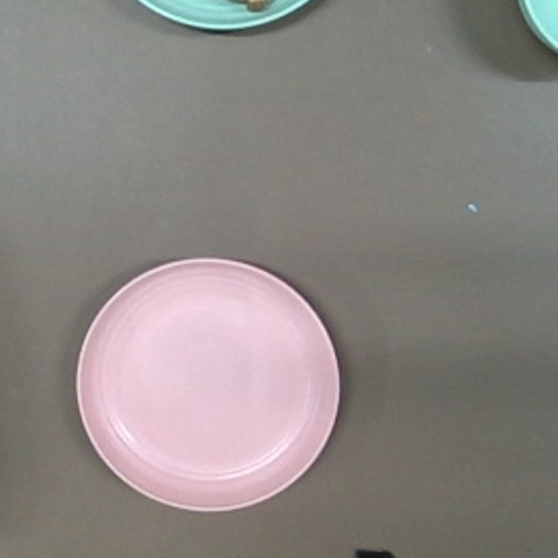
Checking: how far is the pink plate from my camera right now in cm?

61.9cm

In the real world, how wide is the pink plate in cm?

19.9cm

